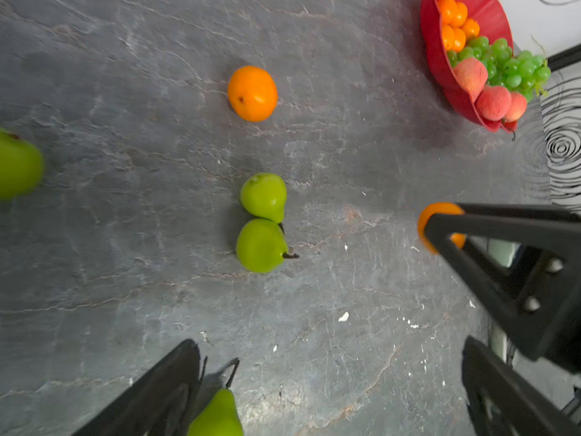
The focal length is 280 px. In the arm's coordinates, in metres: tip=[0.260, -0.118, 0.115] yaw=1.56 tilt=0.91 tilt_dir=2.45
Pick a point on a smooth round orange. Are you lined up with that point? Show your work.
Smooth round orange: pixel (252, 87)
Going straight down, the gripper lands at: (220, 306)
Error right in the image ≈ 0.002 m
Error up in the image ≈ 0.128 m
Image right, in the arm's axes = (cos(yaw), sin(yaw)) = (cos(1.56), sin(1.56)) = (0.011, 1.000)
Image up, in the arm's axes = (-sin(yaw), cos(yaw)) = (-1.000, 0.011)
Move = error right × image right + error up × image up = 0.002 × (0.011, 1.000) + 0.128 × (-1.000, 0.011) = (-0.128, 0.003) m
Goal = tip + move = (0.260, -0.118) + (-0.128, 0.003) = (0.132, -0.115) m
Distance to move = √((-0.128)² + 0.003²) = 0.128 m
Lined up (within 0.02 m)? 0.128 ≥ 0.02, so no
